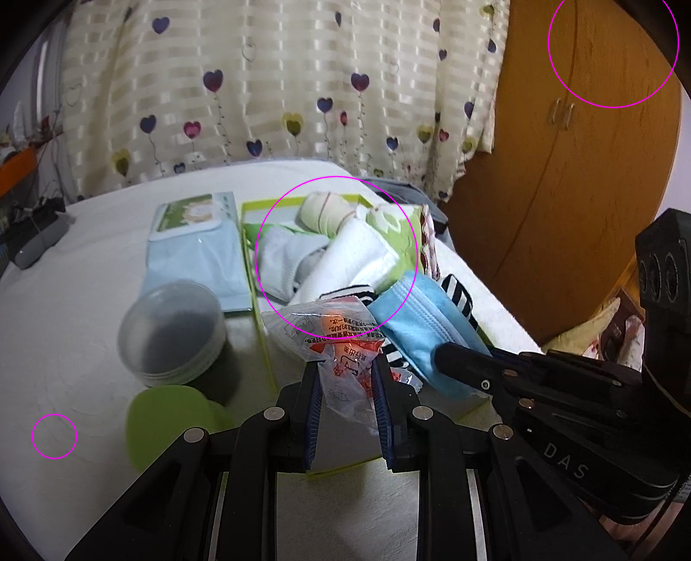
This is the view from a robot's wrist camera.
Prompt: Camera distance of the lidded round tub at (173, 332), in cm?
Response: 12.7 cm

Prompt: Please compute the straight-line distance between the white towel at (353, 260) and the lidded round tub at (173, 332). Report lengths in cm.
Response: 12.1 cm

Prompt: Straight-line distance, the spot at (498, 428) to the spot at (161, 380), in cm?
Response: 14.0 cm

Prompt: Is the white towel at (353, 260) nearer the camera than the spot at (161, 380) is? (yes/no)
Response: no

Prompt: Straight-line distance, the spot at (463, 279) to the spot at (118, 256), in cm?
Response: 41.4 cm

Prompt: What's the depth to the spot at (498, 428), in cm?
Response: 6.4 cm

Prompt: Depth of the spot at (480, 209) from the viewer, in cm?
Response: 89.1 cm

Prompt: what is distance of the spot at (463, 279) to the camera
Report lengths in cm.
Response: 27.9 cm

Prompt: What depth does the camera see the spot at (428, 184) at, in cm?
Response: 95.9 cm

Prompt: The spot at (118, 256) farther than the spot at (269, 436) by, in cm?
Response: 16.9 cm

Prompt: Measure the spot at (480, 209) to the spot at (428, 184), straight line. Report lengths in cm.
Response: 22.6 cm

